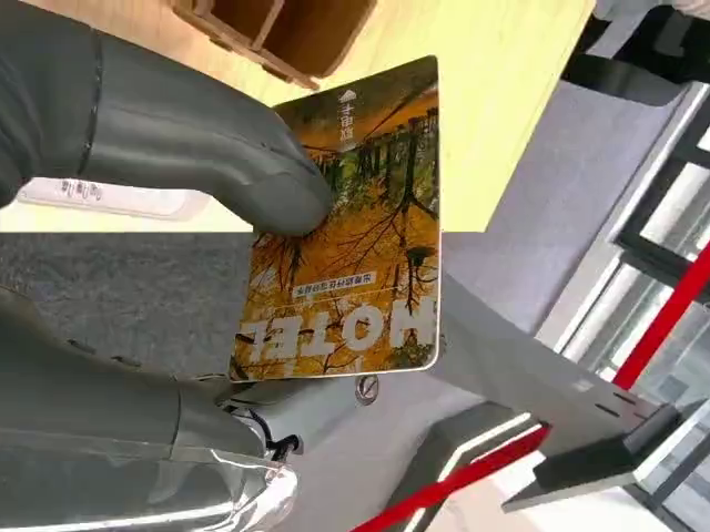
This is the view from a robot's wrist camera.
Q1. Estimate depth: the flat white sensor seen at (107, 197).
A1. Somewhere near 0.9 feet.

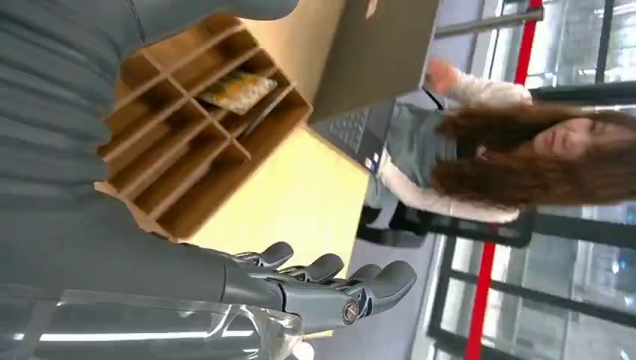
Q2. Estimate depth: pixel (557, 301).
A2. Somewhere near 8.9 feet.

